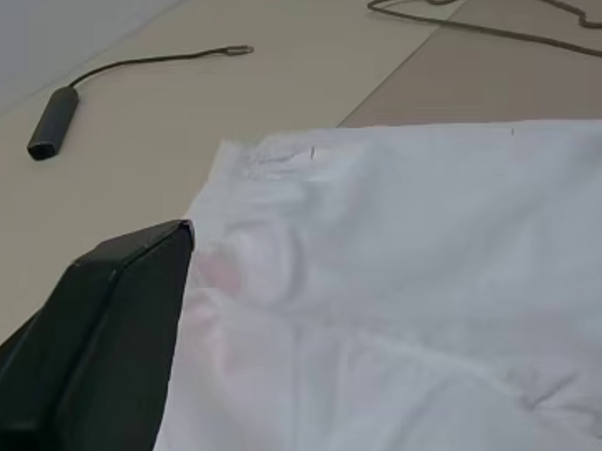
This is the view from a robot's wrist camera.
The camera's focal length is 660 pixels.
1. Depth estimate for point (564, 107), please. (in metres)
Approximately 0.454 meters
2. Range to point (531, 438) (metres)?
Approximately 0.258 meters
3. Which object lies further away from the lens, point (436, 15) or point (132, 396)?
Point (436, 15)
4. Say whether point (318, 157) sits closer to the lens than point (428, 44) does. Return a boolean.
True
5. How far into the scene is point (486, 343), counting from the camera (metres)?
Approximately 0.300 meters
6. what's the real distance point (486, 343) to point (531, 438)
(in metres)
Approximately 0.052 meters
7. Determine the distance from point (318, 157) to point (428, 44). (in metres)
Approximately 0.195 meters
